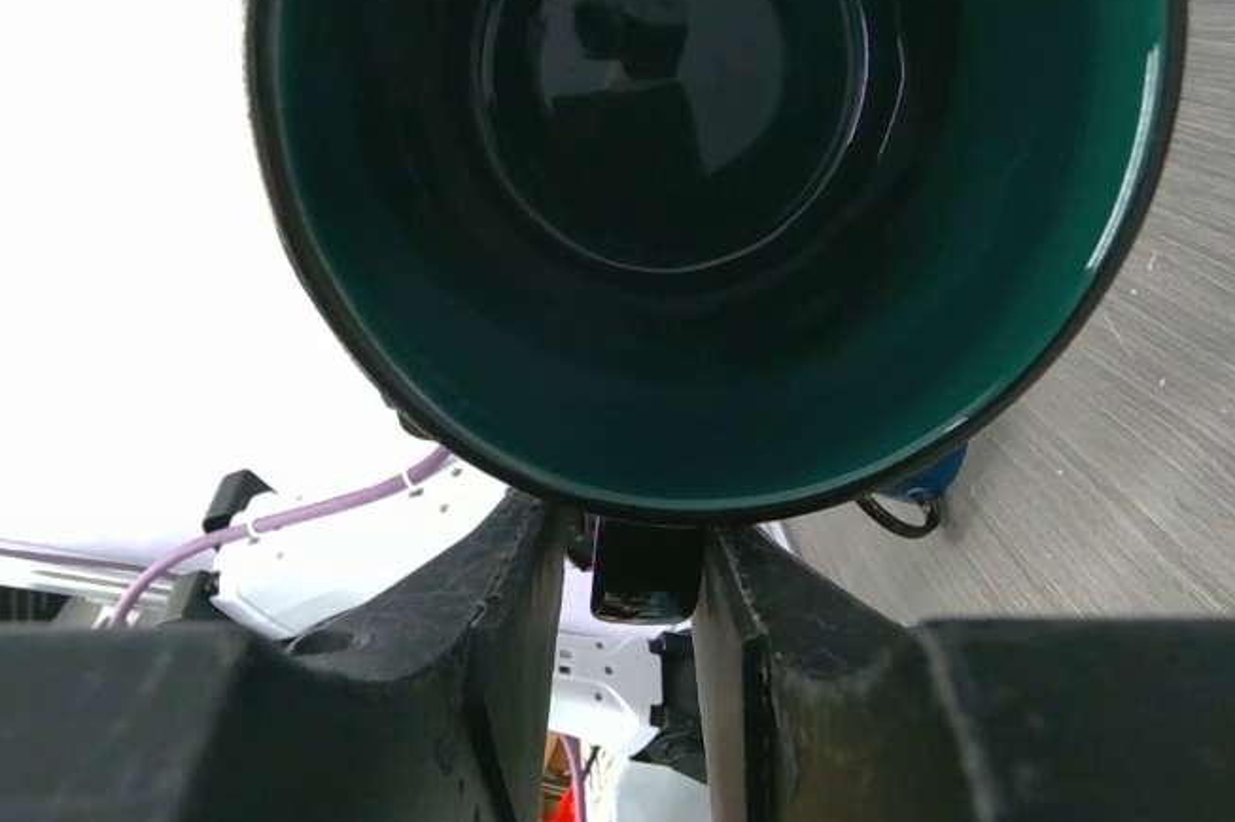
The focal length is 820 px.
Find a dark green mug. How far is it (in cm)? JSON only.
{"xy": [713, 176], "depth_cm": 14.6}
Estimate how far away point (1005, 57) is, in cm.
11.7
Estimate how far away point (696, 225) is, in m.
0.149
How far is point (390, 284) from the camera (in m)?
0.112
